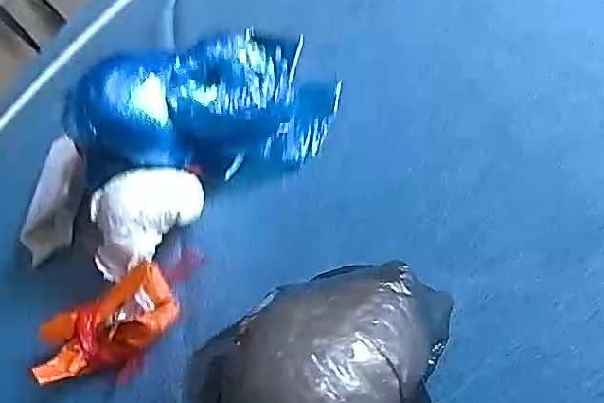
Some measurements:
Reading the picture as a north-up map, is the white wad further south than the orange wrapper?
No

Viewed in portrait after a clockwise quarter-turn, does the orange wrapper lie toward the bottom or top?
Top

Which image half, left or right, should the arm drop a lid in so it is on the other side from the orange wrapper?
Right

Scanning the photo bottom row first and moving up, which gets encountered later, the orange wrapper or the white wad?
The white wad

